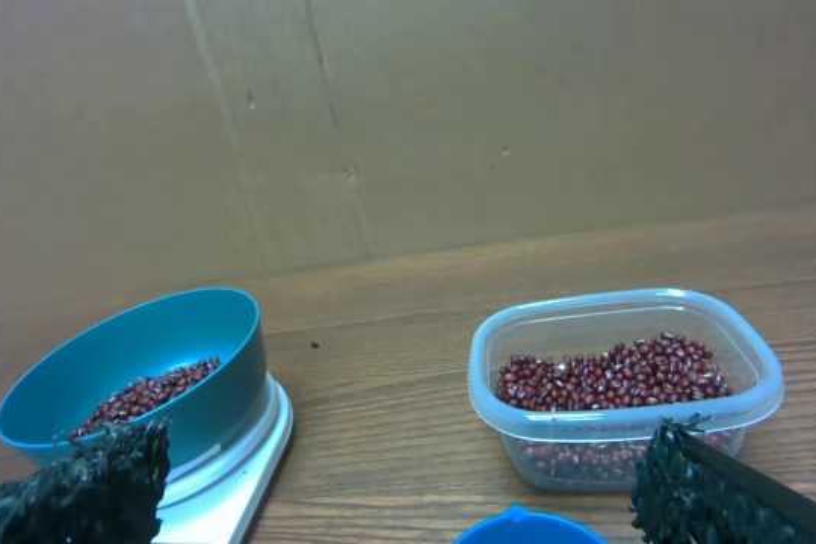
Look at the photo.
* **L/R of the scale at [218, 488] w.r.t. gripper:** left
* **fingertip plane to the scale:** 151 mm
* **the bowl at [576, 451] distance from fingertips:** 188 mm
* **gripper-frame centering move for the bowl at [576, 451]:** 85 mm right; 118 mm down
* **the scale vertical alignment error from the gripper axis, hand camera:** 184 mm down
